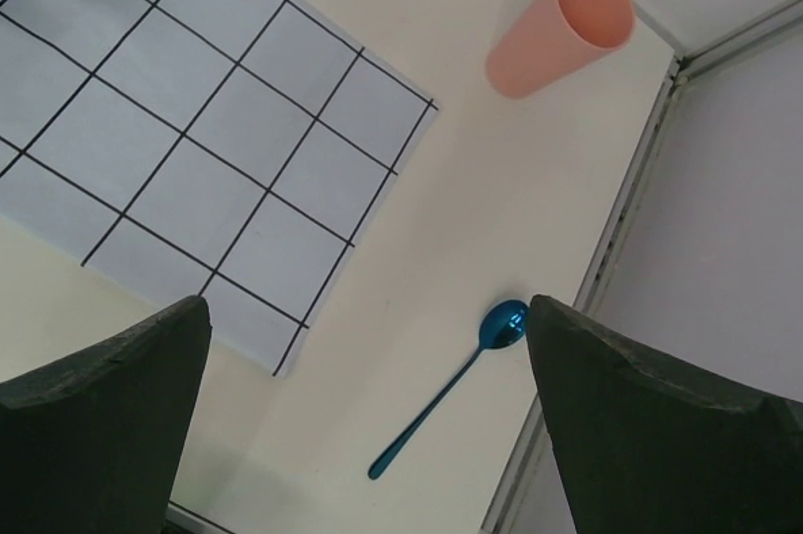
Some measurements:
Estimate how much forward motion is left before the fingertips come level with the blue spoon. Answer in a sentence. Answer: Moving straight along its axis, the tool tip reaches the level of the blue spoon after 6.5 in.
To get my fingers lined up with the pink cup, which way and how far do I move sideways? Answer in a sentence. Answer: The left/right gap between the gripper fingers and the pink cup measures 6.5 in to the right.
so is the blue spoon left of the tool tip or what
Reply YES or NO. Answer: NO
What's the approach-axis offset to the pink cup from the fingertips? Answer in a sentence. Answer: Along the gripper's pointing direction, the pink cup lies ahead of the fingertips by 13.2 in.
